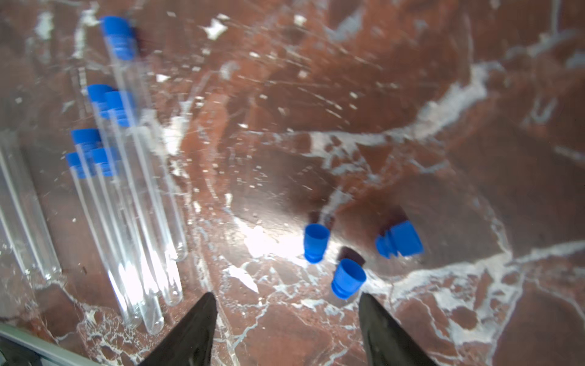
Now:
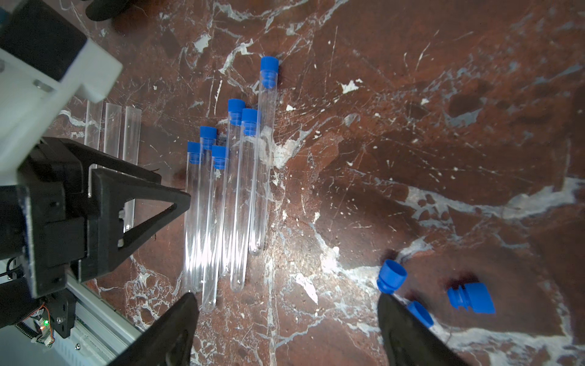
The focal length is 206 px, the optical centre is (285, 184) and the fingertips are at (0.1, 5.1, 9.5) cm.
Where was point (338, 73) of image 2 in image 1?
[198, 15]
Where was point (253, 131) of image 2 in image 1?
[126, 119]
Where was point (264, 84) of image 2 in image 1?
[118, 55]
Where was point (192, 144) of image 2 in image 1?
[71, 156]
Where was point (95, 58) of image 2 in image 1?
out of view
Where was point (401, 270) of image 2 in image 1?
[323, 233]
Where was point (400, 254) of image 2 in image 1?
[321, 214]
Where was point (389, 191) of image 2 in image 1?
[292, 144]
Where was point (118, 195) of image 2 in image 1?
out of view
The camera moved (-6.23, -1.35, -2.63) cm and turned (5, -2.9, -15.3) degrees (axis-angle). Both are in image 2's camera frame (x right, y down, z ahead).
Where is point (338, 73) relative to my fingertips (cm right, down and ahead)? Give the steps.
Match in image 1: (198, 15)
Lens distortion: small
Corrected for the turn = (198, 15) rotated by (-5, 2.9, 15.3) degrees = (256, 31)
Shift in x = 256 − 338 = -82 px
Pixels from centre = 256 − 285 = -29 px
Depth = (focal length × move right − pixels from centre × move ahead) / shift = (206 × (-6.23) − (-29) × (-2.63)) / (-82) = (-1283.38 − 76.27) / (-82) = -1359.65 / (-82) = 16.6 cm
Right of the camera ≈ 4.3 cm
Down from the camera ≈ -8.3 cm
From the fingertips = (right, down, depth) − fingertips = (4.3, -8.3, 16.6) − (0.1, 5.1, 9.5) = (4.2, -13.4, 7.1) cm
Between the fingers? no
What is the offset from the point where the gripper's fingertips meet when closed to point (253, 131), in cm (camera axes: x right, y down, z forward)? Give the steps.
Match in image 1: (126, 119)
Lens distortion: small
Corrected for the turn = (126, 119) rotated by (-5, 2.9, 15.3) degrees = (165, 104)
Shift in x = 165 − 253 = -88 px
Pixels from centre = 165 − 285 = -120 px
Depth = (focal length × move right − pixels from centre × move ahead) / shift = (206 × (-6.23) − (-120) × (-2.63)) / (-88) = (-1283.38 − 315.6) / (-88) = -1598.98 / (-88) = 18.2 cm
Right of the camera ≈ -2.8 cm
Down from the camera ≈ -4.3 cm
From the fingertips = (right, down, depth) − fingertips = (-2.8, -4.3, 18.2) − (0.1, 5.1, 9.5) = (-2.9, -9.4, 8.7) cm
Between the fingers? no
